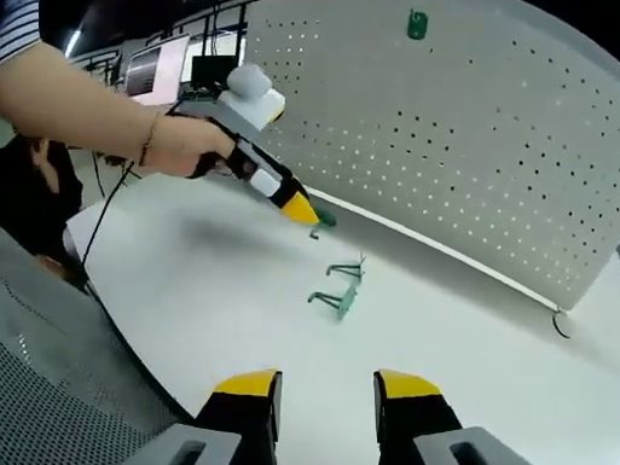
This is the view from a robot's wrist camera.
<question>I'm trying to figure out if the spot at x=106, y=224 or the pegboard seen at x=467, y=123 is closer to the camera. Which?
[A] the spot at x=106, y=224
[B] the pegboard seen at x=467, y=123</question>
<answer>B</answer>
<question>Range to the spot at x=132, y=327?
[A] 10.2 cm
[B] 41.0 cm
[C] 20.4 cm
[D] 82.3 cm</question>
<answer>C</answer>
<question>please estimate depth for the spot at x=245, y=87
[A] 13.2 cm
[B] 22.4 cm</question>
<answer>B</answer>
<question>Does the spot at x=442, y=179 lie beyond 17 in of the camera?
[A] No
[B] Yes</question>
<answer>A</answer>
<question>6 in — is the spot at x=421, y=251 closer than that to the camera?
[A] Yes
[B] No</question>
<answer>B</answer>
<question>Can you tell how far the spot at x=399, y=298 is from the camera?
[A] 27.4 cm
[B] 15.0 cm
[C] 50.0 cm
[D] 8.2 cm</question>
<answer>A</answer>
